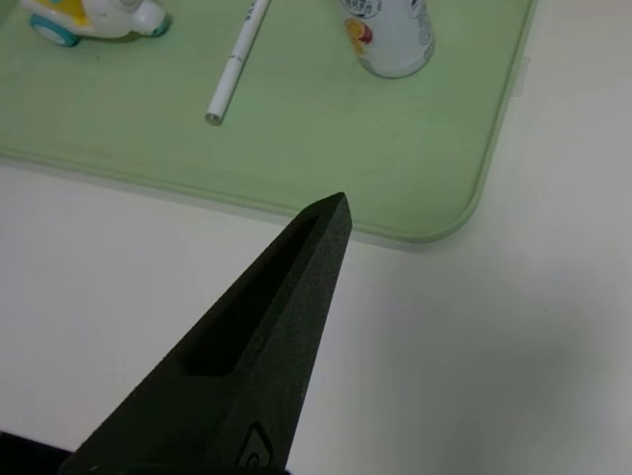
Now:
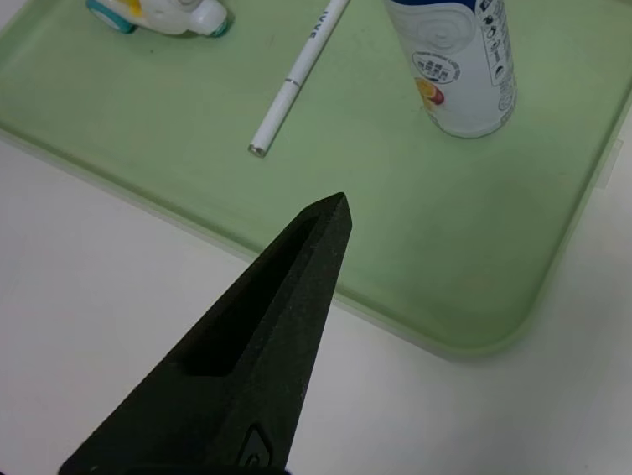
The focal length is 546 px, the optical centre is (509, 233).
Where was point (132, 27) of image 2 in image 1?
[77, 38]
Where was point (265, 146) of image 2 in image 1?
[220, 113]
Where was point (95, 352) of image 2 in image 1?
[91, 312]
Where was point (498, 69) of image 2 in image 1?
[413, 2]
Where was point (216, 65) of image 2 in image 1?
[163, 58]
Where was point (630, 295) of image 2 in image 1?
[556, 172]
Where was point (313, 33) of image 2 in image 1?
[248, 17]
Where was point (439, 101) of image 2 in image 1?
[368, 38]
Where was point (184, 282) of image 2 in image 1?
[165, 238]
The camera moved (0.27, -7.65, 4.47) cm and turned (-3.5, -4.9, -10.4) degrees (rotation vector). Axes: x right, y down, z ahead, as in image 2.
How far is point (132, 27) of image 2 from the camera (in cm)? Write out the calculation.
In image 1: (77, 38)
Lens distortion: small
Corrected for the turn = (77, 38) rotated by (3.5, 4.9, 10.4) degrees = (180, -57)
Shift in y = -57 - 27 = -84 px
Pixels from centre = -57 - 233 = -290 px
Depth = (focal length × move down - pixels from centre × move ahead) / shift = (546 × (-7.65) - (-290) × 4.47) / (-84) = (-4176.9 - (-1296.3)) / (-84) = -2880.6 / (-84) = 34.3 cm
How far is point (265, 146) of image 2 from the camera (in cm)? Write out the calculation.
In image 1: (220, 113)
Lens distortion: small
Corrected for the turn = (220, 113) rotated by (3.5, 4.9, 10.4) degrees = (301, 38)
Shift in y = 38 - 146 = -108 px
Pixels from centre = 38 - 233 = -195 px
Depth = (focal length × move down - pixels from centre × move ahead) / shift = (546 × (-7.65) - (-195) × 4.47) / (-108) = (-4176.9 - (-871.65)) / (-108) = -3305.25 / (-108) = 30.6 cm
